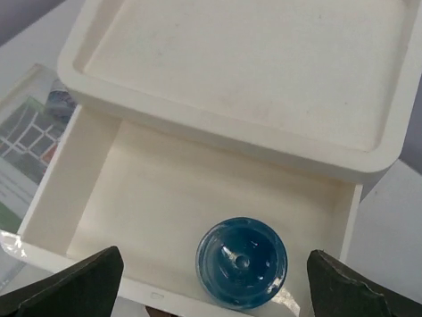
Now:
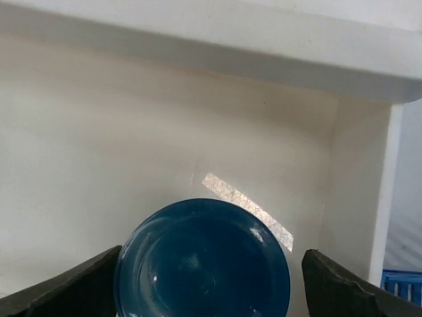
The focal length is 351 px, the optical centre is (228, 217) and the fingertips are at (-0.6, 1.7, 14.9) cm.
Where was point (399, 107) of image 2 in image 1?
[359, 186]
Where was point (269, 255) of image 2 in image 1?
[278, 252]
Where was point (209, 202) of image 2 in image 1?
[249, 220]
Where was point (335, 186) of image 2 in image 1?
[331, 233]
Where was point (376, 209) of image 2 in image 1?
[344, 240]
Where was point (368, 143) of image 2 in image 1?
[345, 206]
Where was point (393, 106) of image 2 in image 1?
[356, 185]
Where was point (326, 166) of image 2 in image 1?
[328, 222]
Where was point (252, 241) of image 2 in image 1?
[270, 243]
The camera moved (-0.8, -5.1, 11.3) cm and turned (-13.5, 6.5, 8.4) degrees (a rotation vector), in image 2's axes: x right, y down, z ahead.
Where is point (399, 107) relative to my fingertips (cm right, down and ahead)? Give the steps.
In image 1: (359, 186)
Lens distortion: small
Without the rotation = (359, 186) rotated by (13.5, -6.5, -8.4) degrees = (309, 85)
Disparity in x = 309 - 399 = -90 px
Pixels from centre = 309 - 228 = 81 px
Depth = (focal length * move right - pixels from centre * move ahead) / disparity = (351 * (-0.8) - 81 * 11.3) / (-90) = (-280.8 - 915.3) / (-90) = -1196.1 / (-90) = 13.3 cm
Right of the camera = (x - centre x) * depth / focal length = (399 - 228) * 13.3 / 351 = 6.5 cm
Down from the camera = (y - centre y) * depth / focal length = (107 - 217) * 13.3 / 351 = -4.2 cm
From the fingertips = (right, down, depth) - fingertips = (6.5, -4.2, 13.3) - (-0.6, 1.7, 14.9) = (7.1, -5.9, -1.6) cm
Is that point where the fingertips would close? no
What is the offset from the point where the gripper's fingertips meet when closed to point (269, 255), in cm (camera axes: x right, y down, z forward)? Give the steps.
In image 1: (278, 252)
Lens distortion: small
Without the rotation = (278, 252) rotated by (13.5, -6.5, -8.4) degrees = (236, 164)
Disparity in y = 164 - 255 = -91 px
Pixels from centre = 164 - 217 = -53 px
Depth = (focal length * move down - pixels from centre * move ahead) / disparity = (351 * (-5.1) - (-53) * 11.3) / (-91) = (-1790.1 - (-598.9)) / (-91) = -1191.2 / (-91) = 13.1 cm
Right of the camera = (x - centre x) * depth / focal length = (269 - 228) * 13.1 / 351 = 1.5 cm
Down from the camera = (y - centre y) * depth / focal length = (255 - 217) * 13.1 / 351 = 1.4 cm
From the fingertips = (right, down, depth) - fingertips = (1.5, 1.4, 13.1) - (-0.6, 1.7, 14.9) = (2.1, -0.3, -1.8) cm
Is that point where the fingertips would close? maybe
